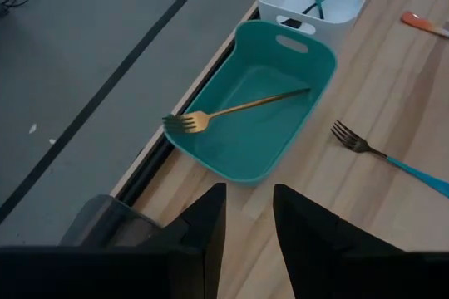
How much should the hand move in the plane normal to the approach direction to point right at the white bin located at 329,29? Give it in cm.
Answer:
right 11.6 cm, then up 8.6 cm
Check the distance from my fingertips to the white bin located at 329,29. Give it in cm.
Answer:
around 31.5 cm
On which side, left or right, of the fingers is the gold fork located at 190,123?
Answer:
left
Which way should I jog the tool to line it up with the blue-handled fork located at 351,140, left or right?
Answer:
right
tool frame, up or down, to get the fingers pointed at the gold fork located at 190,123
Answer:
down
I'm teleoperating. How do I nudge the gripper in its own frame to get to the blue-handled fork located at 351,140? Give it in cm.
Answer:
right 14.8 cm, then down 5.1 cm, then forward 24.1 cm
